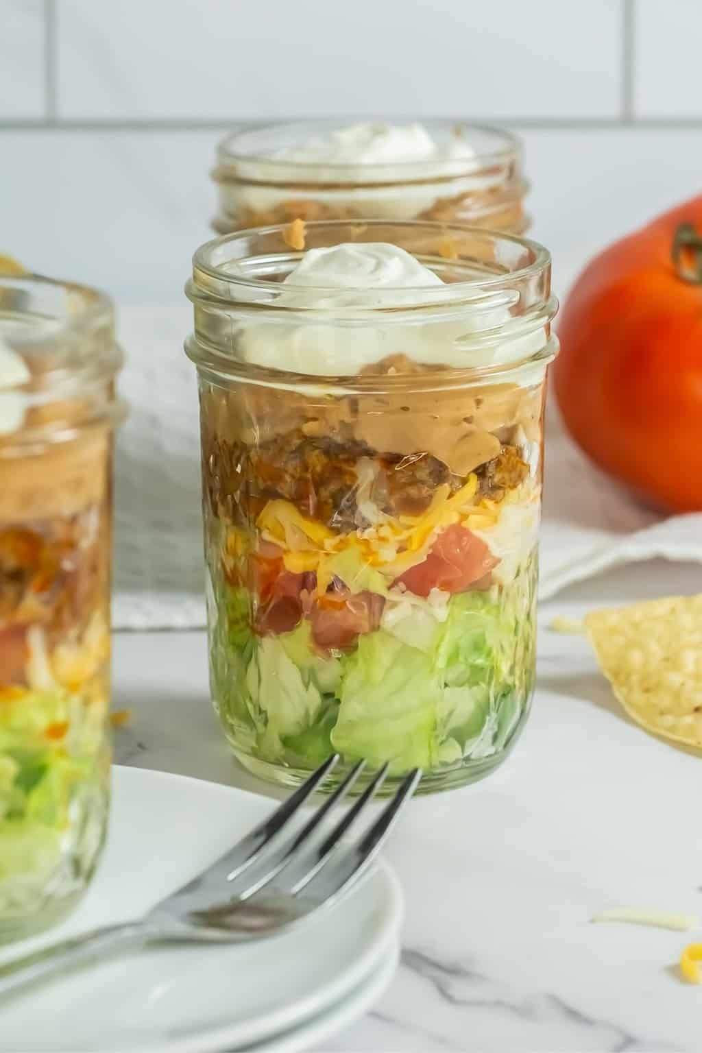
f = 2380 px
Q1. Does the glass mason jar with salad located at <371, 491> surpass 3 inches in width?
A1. no

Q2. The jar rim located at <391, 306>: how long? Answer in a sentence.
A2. The maximum extent of the jar rim located at <391, 306> is roughly 2.7 inches.

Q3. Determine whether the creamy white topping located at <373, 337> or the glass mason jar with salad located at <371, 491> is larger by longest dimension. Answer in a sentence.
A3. In reality, between the creamy white topping located at <373, 337> and the glass mason jar with salad located at <371, 491>, the bigger object is the glass mason jar with salad.

